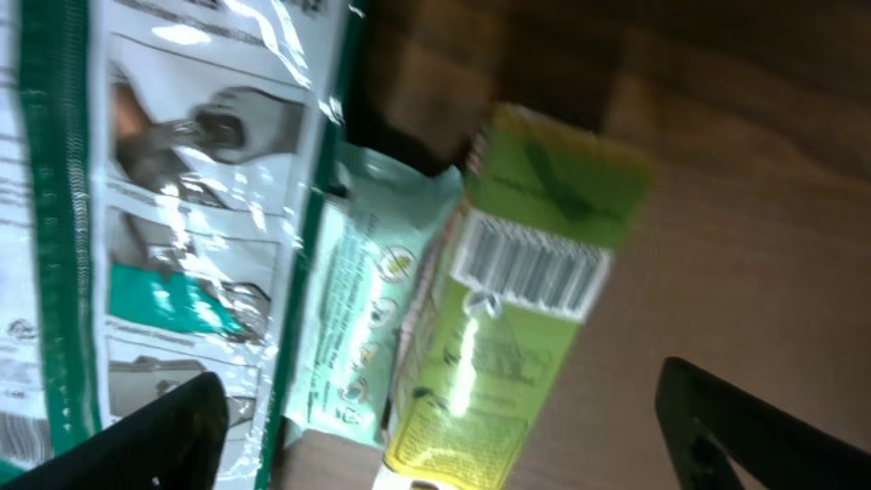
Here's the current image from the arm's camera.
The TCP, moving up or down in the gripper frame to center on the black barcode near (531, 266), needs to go 0.8 inches up.
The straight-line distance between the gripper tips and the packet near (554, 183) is 2.2 inches.
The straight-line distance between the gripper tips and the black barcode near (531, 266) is 1.6 inches.
